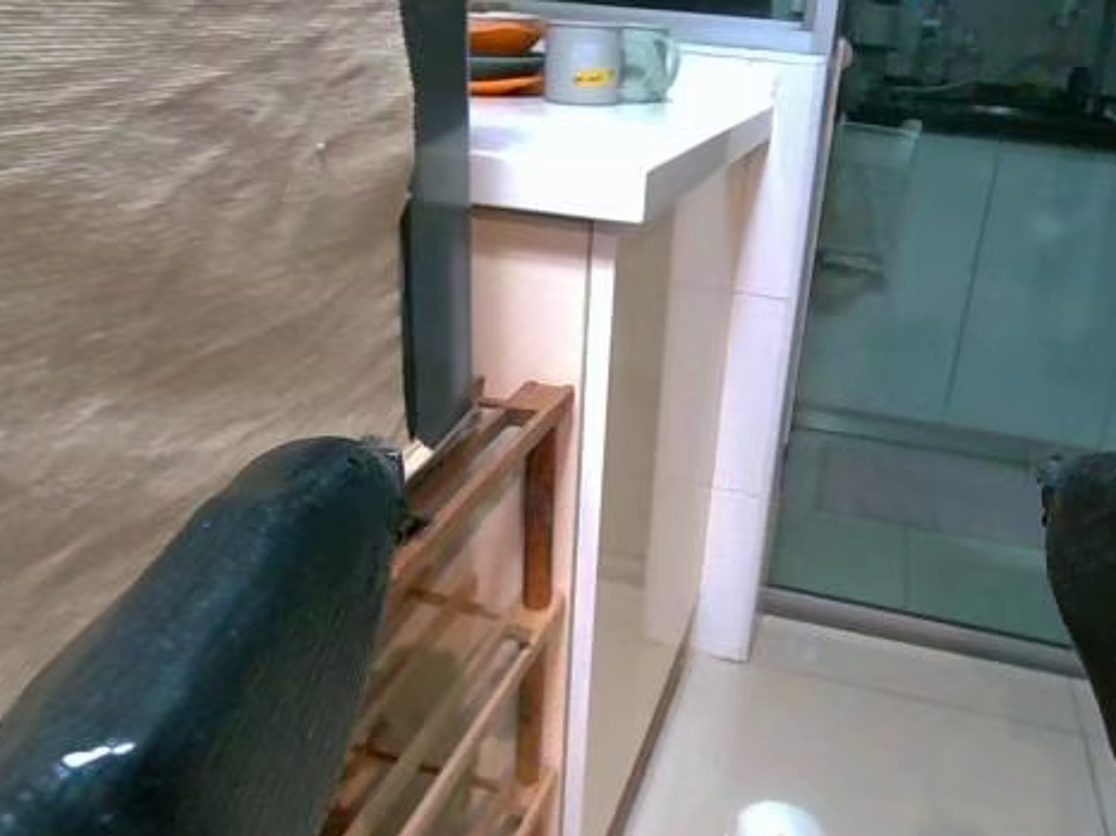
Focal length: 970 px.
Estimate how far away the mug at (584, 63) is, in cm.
95.7
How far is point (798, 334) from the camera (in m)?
1.17
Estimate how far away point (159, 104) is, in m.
0.29
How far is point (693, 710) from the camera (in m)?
1.21
